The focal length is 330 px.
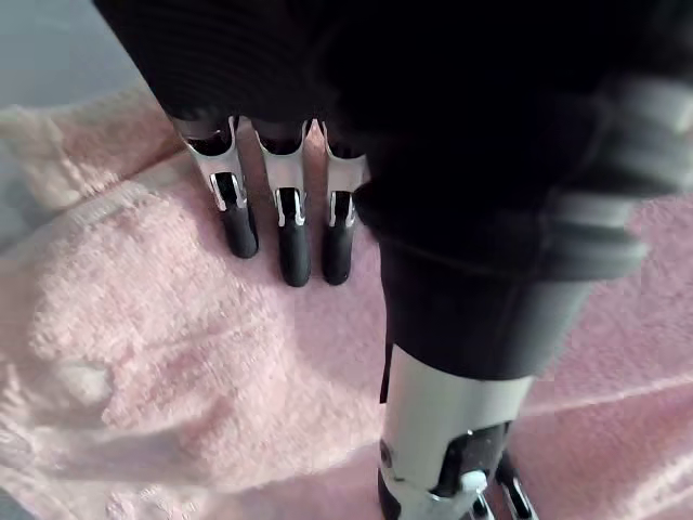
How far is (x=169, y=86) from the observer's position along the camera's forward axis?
0.075 metres

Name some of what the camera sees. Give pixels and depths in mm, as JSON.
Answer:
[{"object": "cloth", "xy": [162, 358], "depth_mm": 132}]

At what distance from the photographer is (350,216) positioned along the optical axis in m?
0.121

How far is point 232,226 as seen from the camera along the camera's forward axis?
0.125 m

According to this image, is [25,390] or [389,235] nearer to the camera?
[389,235]

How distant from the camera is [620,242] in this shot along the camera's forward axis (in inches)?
2.31

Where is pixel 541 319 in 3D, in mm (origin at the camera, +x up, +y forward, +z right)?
(-9, 65, 37)

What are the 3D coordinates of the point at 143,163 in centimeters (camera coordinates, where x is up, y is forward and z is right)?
(4.0, 12.2, -7.9)

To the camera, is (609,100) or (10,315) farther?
(10,315)

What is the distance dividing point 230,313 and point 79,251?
5.5cm

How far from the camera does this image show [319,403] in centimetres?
14.9

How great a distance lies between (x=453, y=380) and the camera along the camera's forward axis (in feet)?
0.233

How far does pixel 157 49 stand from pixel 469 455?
11.1 centimetres

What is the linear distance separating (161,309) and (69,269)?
32 millimetres

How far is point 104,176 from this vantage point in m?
0.119

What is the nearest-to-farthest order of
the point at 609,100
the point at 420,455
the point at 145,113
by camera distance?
the point at 609,100, the point at 420,455, the point at 145,113

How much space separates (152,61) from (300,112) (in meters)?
0.032

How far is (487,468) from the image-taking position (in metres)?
0.082
